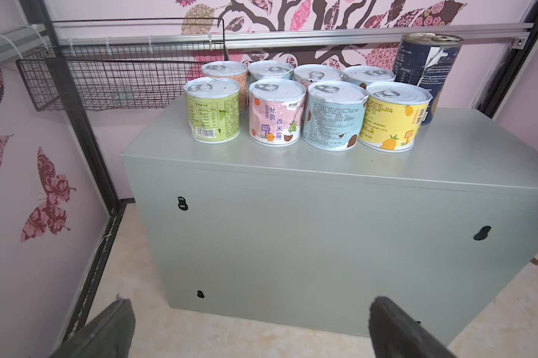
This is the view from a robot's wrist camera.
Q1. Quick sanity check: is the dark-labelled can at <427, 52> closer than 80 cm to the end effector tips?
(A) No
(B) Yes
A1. (B)

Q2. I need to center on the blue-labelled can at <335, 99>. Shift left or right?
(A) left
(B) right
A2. (B)

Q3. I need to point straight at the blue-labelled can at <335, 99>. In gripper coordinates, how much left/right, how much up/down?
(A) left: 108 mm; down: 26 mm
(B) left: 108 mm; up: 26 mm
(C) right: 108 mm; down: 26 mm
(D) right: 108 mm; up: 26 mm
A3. (D)

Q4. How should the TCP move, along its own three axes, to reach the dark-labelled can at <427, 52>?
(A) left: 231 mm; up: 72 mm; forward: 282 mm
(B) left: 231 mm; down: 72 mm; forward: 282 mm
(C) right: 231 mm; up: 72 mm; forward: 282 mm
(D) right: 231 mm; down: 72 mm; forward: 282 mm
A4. (C)

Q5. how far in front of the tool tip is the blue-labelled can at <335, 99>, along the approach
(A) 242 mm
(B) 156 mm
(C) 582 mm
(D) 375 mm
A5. (A)

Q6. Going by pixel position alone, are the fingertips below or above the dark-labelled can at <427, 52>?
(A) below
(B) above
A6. (A)

